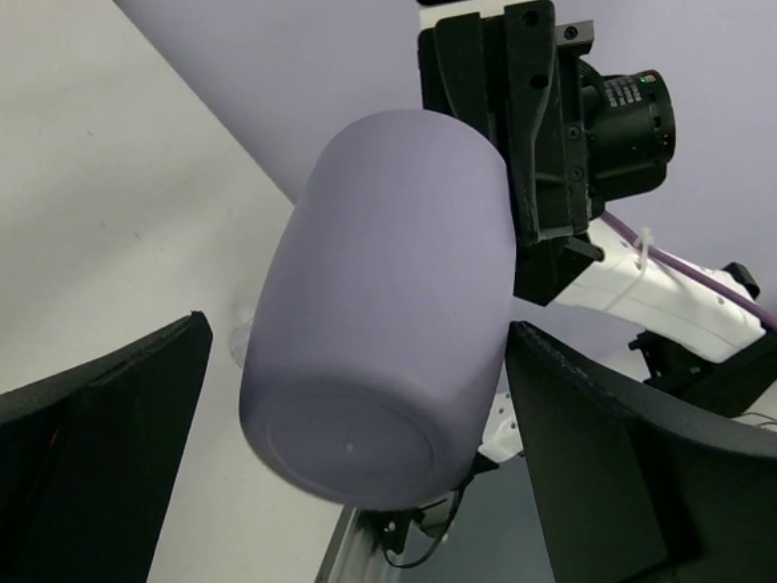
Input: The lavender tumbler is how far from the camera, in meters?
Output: 0.112
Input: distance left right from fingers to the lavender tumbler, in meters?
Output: right 0.006
